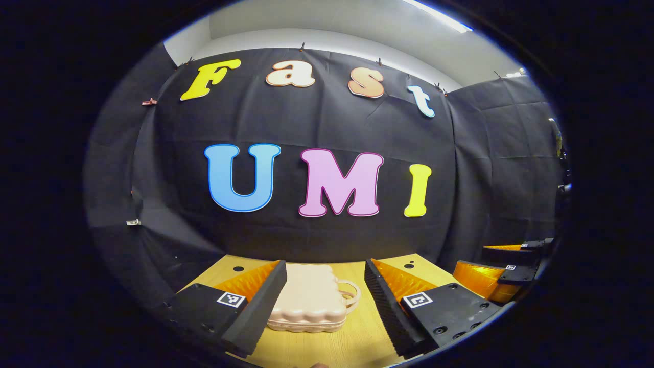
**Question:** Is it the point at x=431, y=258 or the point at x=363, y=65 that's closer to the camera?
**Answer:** point at x=363, y=65

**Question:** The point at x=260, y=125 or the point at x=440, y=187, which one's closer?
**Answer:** point at x=260, y=125

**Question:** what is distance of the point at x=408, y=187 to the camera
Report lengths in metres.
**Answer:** 0.603

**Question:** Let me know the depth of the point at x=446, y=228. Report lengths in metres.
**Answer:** 0.652

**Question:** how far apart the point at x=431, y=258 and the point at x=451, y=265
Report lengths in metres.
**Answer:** 0.188

